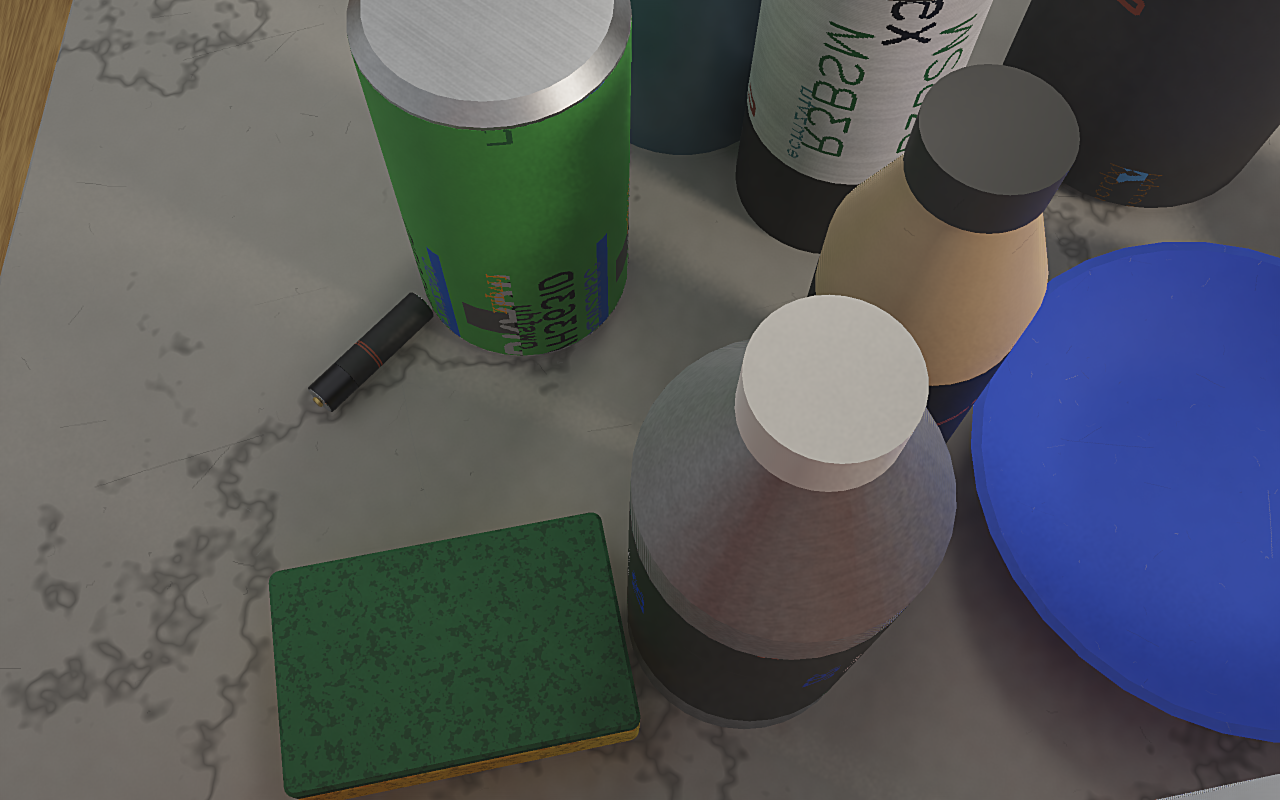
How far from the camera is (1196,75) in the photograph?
32.4 centimetres

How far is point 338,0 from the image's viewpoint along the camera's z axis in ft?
1.376

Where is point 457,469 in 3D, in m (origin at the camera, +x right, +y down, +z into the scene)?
(-0.055, 0.021, 0.346)

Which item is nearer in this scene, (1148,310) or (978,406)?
(978,406)

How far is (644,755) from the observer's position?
1.027ft

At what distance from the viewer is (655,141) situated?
0.389 m

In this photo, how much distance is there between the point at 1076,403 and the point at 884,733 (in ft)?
0.388

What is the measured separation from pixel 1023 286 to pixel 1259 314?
0.524 ft

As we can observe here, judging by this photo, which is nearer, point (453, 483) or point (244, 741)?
point (244, 741)

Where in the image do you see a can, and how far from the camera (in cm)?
(506,157), 26.4 cm

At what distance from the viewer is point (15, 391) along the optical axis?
13.93 inches

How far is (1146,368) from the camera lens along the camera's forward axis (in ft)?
1.175

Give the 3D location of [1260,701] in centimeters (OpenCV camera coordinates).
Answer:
(16.5, 8.0, 30.5)

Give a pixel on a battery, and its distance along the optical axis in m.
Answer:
(370,352), 0.350 m

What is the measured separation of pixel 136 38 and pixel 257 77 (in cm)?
4.8

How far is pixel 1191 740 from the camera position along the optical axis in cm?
31.7

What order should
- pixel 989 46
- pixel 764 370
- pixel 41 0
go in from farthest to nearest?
pixel 41 0 → pixel 989 46 → pixel 764 370

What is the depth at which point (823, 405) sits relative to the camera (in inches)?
7.18
